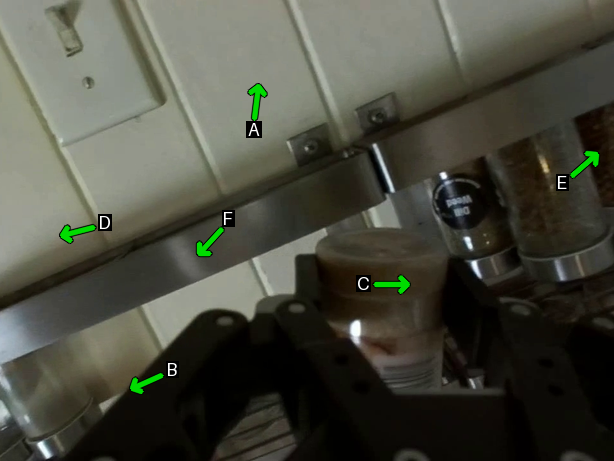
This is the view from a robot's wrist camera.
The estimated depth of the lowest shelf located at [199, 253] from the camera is 9 inches.
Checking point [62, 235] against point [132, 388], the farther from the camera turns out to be point [62, 235].
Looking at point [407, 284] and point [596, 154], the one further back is point [596, 154].
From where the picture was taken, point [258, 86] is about 11 inches away.
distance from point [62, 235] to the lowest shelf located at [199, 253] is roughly 5 inches
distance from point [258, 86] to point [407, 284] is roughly 7 inches
